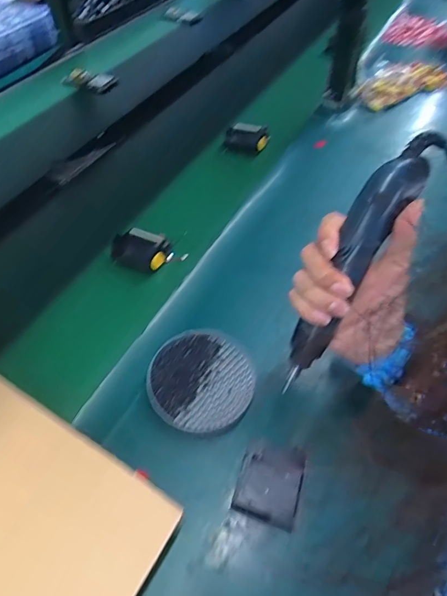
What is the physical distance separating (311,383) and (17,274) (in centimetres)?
49.1

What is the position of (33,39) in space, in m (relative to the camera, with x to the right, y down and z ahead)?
(-0.471, -0.640, 1.006)

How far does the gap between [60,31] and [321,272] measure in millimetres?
1028

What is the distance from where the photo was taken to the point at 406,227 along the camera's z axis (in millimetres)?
349

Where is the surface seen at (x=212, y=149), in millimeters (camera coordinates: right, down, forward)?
(-21, -274, 773)

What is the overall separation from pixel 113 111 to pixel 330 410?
2.789 feet

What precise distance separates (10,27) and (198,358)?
99.9cm

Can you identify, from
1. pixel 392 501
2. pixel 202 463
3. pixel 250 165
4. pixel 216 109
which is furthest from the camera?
pixel 216 109

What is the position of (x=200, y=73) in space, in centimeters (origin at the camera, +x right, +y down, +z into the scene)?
(-5.8, -57.0, 105.5)

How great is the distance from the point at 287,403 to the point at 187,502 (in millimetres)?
169

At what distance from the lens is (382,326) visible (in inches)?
15.64

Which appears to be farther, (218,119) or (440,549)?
(218,119)

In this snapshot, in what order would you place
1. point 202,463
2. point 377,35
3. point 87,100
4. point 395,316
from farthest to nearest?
point 87,100, point 377,35, point 202,463, point 395,316

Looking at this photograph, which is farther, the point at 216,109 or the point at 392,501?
the point at 216,109

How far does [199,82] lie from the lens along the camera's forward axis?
3.573ft

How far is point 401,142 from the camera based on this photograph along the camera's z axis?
0.80m

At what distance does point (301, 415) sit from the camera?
52.1 centimetres

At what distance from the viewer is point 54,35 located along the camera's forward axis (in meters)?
1.00

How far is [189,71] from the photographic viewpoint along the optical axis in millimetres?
1074

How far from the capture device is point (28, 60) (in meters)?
1.05

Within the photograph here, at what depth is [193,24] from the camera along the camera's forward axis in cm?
128.5

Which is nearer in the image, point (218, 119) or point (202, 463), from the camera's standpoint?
point (202, 463)

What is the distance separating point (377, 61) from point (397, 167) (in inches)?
24.09
